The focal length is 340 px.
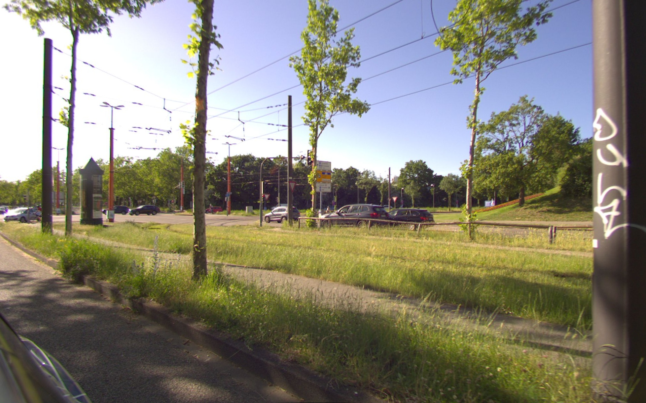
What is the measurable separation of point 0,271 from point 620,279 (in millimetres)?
13484

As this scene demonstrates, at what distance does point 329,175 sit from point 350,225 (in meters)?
19.3

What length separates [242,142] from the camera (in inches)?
779

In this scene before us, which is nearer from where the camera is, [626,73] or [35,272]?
[626,73]

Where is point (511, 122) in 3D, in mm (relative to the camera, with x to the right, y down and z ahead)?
(19982, -7817, 34674)

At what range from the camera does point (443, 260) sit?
8.42 metres

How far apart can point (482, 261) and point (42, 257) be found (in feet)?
39.3

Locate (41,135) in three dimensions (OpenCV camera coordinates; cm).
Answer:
(-1159, -263, 1407)

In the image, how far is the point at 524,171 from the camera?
36298 millimetres

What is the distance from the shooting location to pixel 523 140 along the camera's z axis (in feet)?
112

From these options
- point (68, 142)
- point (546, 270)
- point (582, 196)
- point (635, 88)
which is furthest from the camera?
point (582, 196)

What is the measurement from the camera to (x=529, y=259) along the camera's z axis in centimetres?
771

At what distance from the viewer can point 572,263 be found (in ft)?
24.1

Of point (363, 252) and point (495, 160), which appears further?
point (495, 160)

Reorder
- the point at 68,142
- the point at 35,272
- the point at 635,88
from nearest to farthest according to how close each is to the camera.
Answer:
1. the point at 635,88
2. the point at 35,272
3. the point at 68,142

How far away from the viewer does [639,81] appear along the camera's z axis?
1.92 m

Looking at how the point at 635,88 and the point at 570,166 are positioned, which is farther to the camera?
the point at 570,166

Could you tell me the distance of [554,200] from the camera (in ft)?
113

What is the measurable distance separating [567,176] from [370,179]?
3209 cm

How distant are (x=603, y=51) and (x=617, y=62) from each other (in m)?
0.11

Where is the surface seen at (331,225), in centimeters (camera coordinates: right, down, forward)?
(89, 158, 2130)

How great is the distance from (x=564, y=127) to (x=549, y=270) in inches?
1938

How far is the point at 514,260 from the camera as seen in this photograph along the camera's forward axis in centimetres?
789
